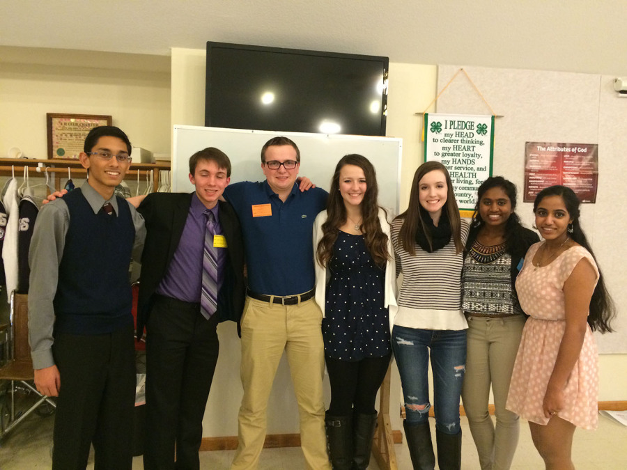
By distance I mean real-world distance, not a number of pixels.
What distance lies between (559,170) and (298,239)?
235 centimetres

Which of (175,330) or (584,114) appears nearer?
(175,330)

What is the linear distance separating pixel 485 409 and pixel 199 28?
274 cm

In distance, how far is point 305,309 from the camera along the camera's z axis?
1978mm

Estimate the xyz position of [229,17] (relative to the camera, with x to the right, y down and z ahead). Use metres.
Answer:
(-0.50, -1.30, 2.27)

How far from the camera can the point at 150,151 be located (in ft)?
10.5

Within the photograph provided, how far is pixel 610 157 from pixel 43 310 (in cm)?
393

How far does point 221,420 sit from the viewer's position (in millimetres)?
2627

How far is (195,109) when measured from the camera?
8.75ft

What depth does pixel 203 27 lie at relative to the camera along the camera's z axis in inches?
93.5

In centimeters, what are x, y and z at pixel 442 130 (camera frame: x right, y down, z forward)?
(99, -80, 289)

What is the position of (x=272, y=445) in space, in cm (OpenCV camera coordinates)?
(-29, 147, 265)

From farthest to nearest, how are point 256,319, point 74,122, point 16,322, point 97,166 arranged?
point 74,122, point 16,322, point 256,319, point 97,166

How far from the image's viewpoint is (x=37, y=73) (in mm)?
3152

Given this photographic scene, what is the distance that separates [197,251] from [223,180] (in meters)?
0.38

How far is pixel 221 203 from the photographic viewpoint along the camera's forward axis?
6.57 ft

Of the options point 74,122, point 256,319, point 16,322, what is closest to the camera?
point 256,319

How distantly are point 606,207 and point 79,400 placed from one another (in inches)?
150

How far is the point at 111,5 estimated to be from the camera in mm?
2133

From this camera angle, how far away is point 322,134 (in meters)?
2.50

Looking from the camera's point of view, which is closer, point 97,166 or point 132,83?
point 97,166

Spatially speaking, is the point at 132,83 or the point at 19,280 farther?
the point at 132,83

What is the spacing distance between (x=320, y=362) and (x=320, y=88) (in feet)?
5.87
